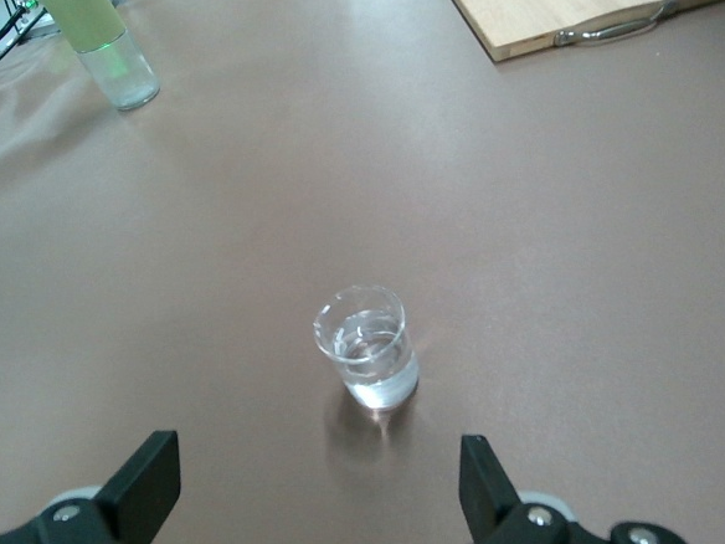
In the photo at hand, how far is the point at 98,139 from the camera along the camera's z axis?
1.991 feet

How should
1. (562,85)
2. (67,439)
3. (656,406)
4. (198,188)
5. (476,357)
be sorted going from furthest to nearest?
(198,188) > (562,85) > (67,439) > (476,357) > (656,406)

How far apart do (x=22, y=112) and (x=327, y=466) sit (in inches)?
30.90

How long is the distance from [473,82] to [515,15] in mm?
109

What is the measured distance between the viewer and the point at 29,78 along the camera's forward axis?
0.842m

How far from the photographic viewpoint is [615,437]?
23.9 centimetres

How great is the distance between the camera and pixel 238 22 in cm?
75.7

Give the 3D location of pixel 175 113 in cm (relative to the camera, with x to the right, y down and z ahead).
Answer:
(-23.7, -20.1, 60.1)

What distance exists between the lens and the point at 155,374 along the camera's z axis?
1.102 ft

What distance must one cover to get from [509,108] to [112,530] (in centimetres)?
43.4

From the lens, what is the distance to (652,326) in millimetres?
272

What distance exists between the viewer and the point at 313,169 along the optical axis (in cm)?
44.9

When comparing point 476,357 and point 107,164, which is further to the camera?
point 107,164

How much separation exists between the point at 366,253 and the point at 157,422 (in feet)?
0.605

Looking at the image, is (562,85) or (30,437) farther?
(562,85)

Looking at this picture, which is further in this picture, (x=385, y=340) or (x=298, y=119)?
(x=298, y=119)

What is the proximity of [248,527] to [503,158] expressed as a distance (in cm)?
32.1

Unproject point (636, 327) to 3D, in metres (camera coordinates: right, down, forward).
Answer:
(0.156, 0.031, 0.274)

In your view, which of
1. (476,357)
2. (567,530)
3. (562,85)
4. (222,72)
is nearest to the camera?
(567,530)

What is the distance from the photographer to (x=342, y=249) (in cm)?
37.2

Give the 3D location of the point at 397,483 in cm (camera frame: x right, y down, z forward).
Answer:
(1.8, 11.0, 25.0)

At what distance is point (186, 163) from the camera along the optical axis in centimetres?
51.4

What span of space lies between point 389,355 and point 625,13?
1.456 feet
